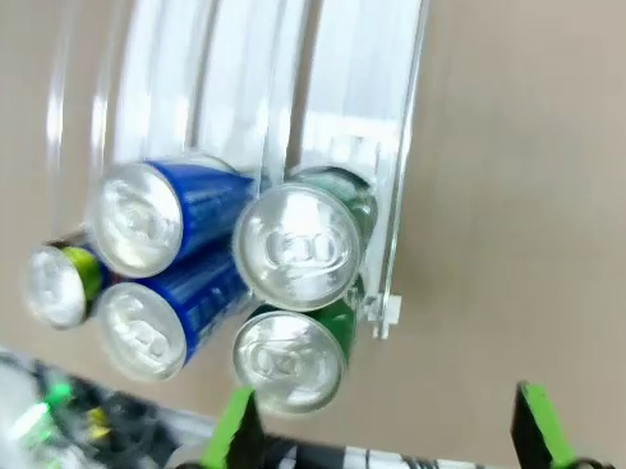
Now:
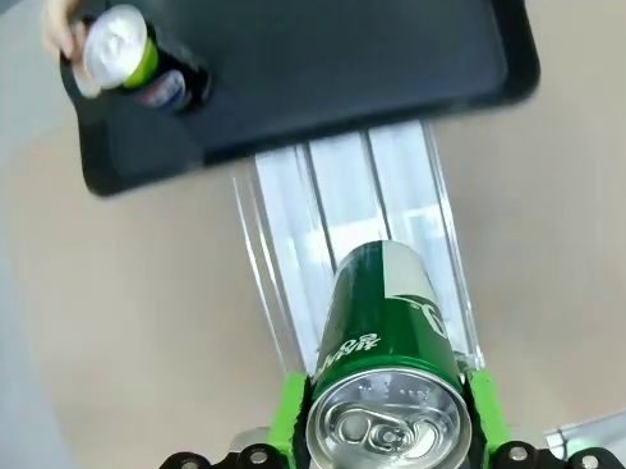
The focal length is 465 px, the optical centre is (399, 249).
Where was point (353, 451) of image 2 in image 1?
moved
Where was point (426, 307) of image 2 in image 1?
moved
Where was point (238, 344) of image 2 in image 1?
[47, 147]
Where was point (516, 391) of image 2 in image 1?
[437, 385]
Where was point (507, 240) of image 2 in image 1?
[521, 117]
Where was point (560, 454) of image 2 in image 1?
out of view
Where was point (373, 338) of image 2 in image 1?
moved
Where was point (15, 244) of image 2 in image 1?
out of view
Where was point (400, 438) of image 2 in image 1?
moved
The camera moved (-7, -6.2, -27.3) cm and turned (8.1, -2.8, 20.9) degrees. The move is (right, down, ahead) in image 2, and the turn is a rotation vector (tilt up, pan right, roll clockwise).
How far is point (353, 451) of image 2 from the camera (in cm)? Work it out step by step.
Match in image 1: it moved, so can't triangulate
Estimated depth ≈ 11.9 cm
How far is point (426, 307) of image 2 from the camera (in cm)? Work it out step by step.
Match in image 1: it moved, so can't triangulate
Estimated depth ≈ 15.9 cm
